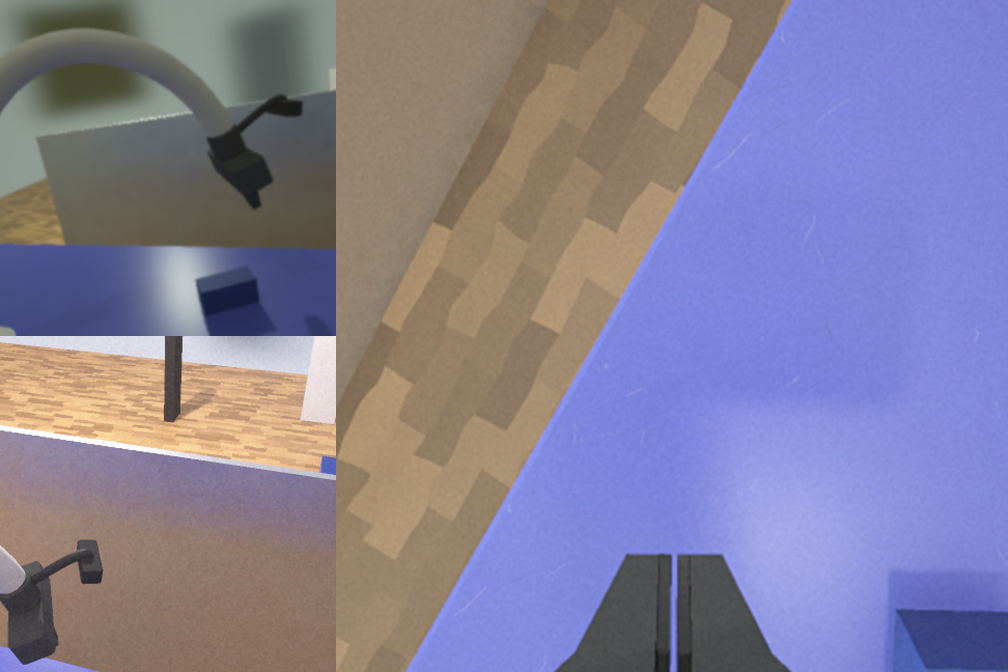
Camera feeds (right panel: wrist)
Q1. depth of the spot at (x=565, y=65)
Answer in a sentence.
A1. The depth is 1.052 m.

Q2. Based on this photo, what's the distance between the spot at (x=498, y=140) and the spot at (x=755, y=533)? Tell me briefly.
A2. 0.918 m or so.

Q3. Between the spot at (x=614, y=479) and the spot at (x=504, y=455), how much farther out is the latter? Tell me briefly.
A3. Roughly 0.858 m.

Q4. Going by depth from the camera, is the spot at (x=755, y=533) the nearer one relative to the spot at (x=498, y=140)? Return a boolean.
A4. True

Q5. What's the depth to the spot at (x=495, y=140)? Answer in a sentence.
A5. It's about 1.067 m away.

